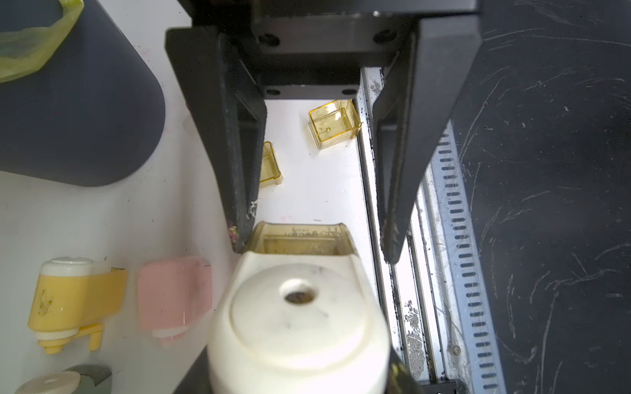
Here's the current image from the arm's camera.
[request] Check if the point at [144, 382] is closer to camera than the point at [7, 82].
A. No
B. Yes
[reply] A
[request] Between the point at [221, 113] and the point at [542, 50], which is nearer the lens?
A. the point at [221, 113]
B. the point at [542, 50]
[reply] A
[request] Less than 83 cm from the camera: is that where the point at [556, 94] is?
A. Yes
B. No
[reply] A
[request] I'd like to know the distance between the point at [575, 343] and the point at [7, 82].
A. 60.6 cm
B. 125.4 cm
[reply] A
[request] From the camera, how far is the point at [575, 343]?
A. 33.4 cm
B. 85.1 cm
C. 53.3 cm
[reply] A
[request] how far apart the point at [542, 50] and the point at [556, 94]
A. 6.7 cm
B. 3.5 cm
[reply] A
[request] Given 70 cm, is the point at [342, 213] nearer the camera than that?
A. Yes
B. No
[reply] A
